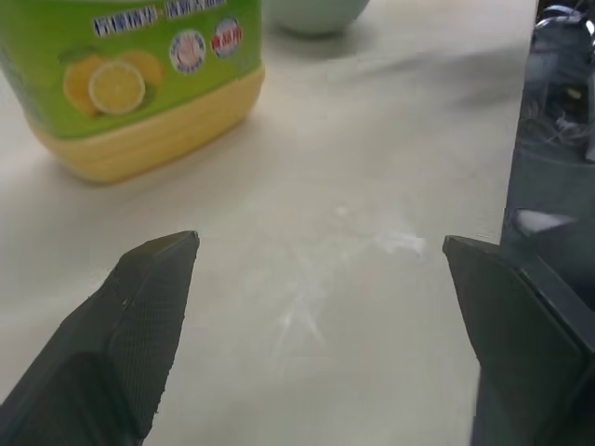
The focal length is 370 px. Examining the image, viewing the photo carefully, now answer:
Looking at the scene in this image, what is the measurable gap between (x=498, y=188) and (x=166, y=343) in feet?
0.711

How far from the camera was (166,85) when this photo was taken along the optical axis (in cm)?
18.9

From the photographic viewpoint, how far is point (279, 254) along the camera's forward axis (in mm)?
189

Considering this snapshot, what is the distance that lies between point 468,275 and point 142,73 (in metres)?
0.170

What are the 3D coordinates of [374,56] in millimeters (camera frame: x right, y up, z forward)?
(71, 155, 337)

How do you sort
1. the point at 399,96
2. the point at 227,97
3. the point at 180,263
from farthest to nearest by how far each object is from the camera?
the point at 399,96 > the point at 227,97 > the point at 180,263

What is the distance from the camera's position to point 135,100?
18.4cm

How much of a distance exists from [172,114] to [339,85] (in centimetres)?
15.4

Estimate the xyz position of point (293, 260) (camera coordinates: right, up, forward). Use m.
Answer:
(-0.002, -0.019, 0.186)

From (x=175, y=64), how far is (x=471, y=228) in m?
0.181

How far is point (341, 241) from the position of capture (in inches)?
7.69

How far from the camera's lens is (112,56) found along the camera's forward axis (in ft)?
0.539

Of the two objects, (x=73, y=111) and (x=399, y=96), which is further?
(x=399, y=96)

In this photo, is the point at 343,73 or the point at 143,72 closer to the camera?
the point at 143,72

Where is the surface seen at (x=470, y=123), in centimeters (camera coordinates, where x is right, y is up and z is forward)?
(12.9, 7.5, 26.9)

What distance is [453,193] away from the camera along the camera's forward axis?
8.70 inches

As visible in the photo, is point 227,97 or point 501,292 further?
point 227,97

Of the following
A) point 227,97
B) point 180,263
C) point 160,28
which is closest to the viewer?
point 180,263

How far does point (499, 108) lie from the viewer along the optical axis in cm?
28.2

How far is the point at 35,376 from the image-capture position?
0.054 meters

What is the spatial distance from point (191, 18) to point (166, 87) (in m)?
0.036

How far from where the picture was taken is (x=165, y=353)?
76 millimetres

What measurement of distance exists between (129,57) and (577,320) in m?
0.191
